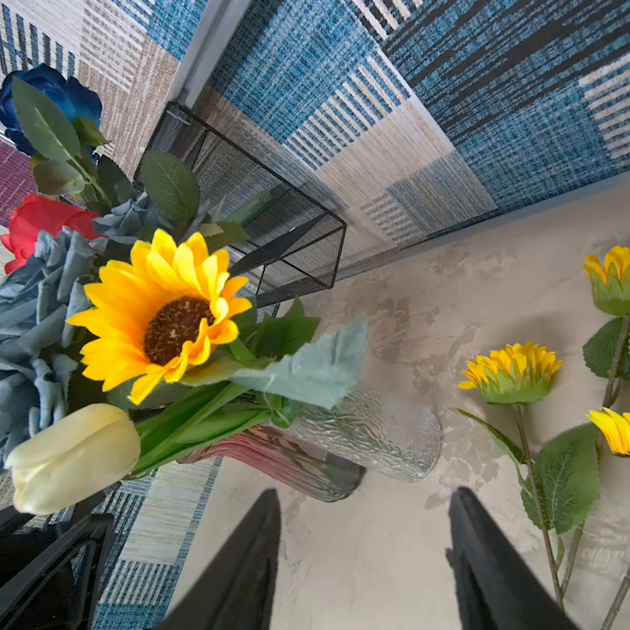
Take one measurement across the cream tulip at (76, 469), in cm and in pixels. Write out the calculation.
True size ≈ 3.0 cm
Edges: (53, 424), (90, 495)
Apparent size = sqrt((90 - 53)^2 + (495 - 424)^2) = 80 px
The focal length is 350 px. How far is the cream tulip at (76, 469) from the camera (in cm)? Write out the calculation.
Depth = focal length * true size / apparent size = 350 * 3.0 / 80 = 13.1 cm
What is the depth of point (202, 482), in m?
0.815
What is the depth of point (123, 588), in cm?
70.5
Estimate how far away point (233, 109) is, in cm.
49.2
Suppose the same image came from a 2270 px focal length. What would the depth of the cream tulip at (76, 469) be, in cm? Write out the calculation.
Depth = focal length * true size / apparent size = 2270 * 3.0 / 80 = 85.1 cm
